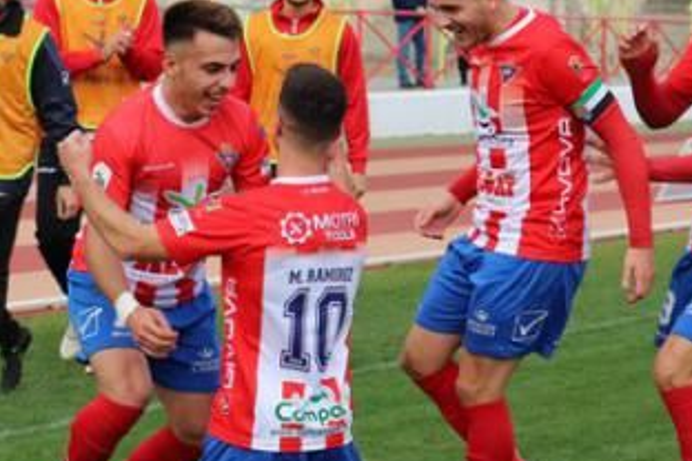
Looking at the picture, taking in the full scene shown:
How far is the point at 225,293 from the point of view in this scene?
6.42 meters

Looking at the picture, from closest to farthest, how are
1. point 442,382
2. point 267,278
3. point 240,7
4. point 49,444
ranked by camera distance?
1. point 267,278
2. point 442,382
3. point 49,444
4. point 240,7

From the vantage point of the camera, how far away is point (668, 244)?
17319 millimetres

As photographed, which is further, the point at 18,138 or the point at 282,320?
the point at 18,138

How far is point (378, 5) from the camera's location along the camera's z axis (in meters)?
33.1

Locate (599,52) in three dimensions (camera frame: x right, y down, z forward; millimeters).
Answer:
(3870, -2725, 34502)

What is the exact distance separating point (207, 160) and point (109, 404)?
32.5 inches

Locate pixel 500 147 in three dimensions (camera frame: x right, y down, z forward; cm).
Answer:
(49, -27, 722)

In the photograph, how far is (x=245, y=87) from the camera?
11001mm

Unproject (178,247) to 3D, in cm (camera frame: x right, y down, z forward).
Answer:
(-46, 5, 623)

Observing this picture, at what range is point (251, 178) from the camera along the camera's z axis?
704 cm

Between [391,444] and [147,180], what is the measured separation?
268 cm

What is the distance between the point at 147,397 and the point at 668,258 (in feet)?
32.1

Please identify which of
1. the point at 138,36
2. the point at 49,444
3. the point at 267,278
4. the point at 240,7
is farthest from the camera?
the point at 240,7

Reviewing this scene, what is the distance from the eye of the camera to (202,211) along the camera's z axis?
627 cm

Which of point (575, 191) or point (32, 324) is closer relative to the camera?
point (575, 191)

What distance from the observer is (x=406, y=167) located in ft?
80.8

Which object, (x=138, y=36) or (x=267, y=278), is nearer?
(x=267, y=278)

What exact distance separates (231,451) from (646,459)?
311 centimetres

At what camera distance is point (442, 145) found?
28378 millimetres

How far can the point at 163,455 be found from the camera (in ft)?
23.4

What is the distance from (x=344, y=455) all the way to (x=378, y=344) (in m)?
5.74

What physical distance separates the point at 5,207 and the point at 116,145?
133 inches
